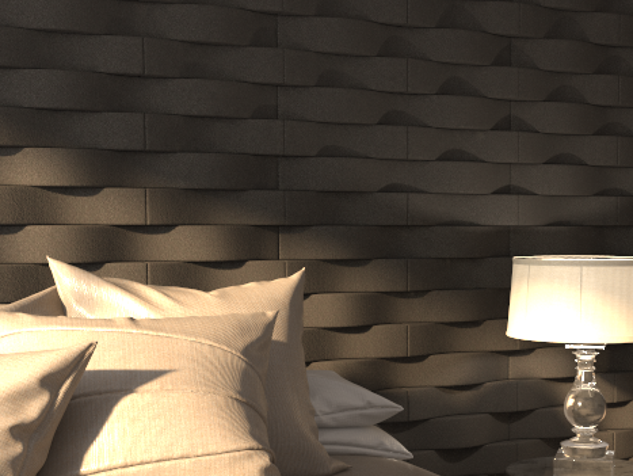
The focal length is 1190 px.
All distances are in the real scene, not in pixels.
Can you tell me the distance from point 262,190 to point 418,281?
0.57 metres

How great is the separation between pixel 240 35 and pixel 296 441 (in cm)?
126

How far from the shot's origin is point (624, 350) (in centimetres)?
399

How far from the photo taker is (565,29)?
387 centimetres

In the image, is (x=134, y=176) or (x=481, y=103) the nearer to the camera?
(x=134, y=176)

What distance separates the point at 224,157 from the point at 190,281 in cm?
35

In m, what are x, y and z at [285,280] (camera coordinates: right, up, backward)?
(-0.07, -0.10, -2.94)

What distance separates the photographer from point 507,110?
3.79 metres

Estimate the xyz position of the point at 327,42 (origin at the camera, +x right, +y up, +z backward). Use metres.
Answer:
(0.04, 0.56, -3.49)

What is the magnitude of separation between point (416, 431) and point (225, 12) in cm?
137

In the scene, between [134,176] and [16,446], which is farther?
[134,176]

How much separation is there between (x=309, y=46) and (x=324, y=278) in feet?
2.19

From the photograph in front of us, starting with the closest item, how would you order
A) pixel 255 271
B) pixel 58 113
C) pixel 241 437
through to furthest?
1. pixel 241 437
2. pixel 58 113
3. pixel 255 271

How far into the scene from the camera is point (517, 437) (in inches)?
150

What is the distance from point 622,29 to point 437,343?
1230mm

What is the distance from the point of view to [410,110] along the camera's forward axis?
3642 millimetres

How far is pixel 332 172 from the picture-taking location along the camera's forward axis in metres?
3.50

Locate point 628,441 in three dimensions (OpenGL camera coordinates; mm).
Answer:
(1067, -695, -3977)

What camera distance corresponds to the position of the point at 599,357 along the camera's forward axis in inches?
156

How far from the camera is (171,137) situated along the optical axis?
3309 millimetres

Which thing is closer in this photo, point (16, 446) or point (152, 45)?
point (16, 446)

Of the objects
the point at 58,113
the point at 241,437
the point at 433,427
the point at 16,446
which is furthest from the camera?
the point at 433,427

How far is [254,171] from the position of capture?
11.2ft
